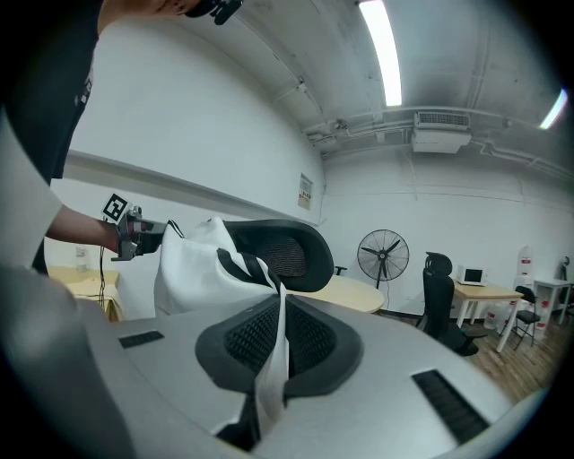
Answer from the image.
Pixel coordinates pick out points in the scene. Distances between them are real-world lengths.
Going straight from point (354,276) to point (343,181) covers 1.9 meters.
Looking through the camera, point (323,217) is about 2.8 meters away.
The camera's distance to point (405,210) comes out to 1.9 meters.
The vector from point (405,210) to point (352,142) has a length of 1.7 meters.
